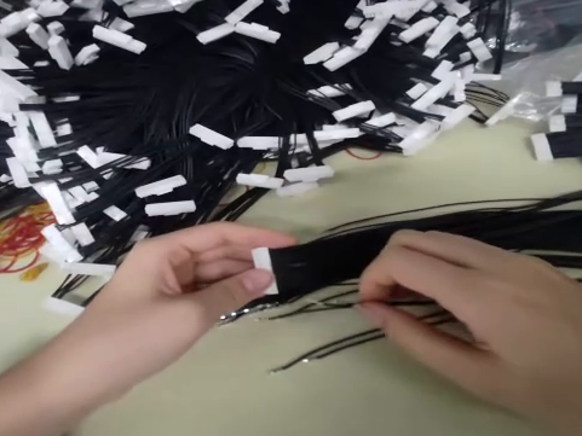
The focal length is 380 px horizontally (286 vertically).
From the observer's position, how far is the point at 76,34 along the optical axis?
0.777 ft

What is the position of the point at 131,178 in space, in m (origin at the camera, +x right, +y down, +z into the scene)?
(-0.107, -0.034, 0.243)

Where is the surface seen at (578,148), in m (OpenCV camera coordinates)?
(0.197, -0.065, 0.274)

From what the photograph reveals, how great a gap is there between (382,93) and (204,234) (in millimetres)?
186

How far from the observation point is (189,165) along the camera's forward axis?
0.259 metres

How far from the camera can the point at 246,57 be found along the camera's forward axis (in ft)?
0.885

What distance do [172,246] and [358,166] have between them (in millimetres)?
184

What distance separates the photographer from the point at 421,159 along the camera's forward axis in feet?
0.992

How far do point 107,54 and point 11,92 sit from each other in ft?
0.232

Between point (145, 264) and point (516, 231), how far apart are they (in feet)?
0.648

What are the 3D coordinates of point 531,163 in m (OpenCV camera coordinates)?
(0.168, -0.052, 0.278)

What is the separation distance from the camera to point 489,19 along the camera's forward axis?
339 mm

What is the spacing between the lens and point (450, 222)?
9.32 inches

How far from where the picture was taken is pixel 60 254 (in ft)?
0.734

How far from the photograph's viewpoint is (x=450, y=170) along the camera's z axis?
0.286m

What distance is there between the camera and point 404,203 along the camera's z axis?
0.267 metres

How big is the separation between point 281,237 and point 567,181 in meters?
0.200
